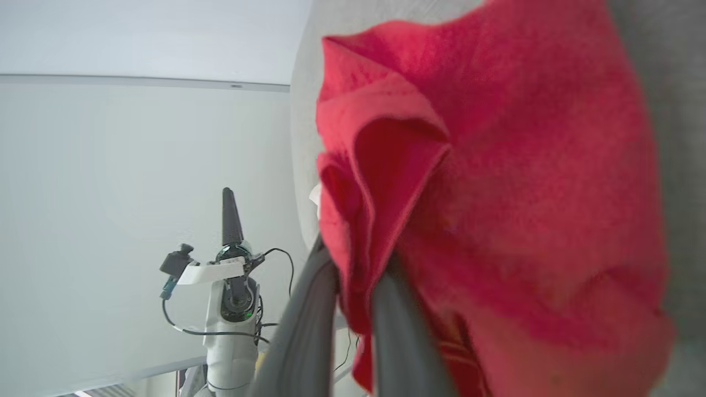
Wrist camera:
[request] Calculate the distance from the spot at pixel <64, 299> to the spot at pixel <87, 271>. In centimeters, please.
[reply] 9.9 cm.
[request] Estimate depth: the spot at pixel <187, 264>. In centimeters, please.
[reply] 37.5 cm.
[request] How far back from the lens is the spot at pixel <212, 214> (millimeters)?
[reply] 1012 mm.
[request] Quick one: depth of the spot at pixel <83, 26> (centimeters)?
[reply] 70.7 cm.
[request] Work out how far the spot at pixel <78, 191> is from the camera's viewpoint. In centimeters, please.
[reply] 85.8 cm.
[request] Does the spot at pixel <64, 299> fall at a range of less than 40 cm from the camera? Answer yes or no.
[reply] No.
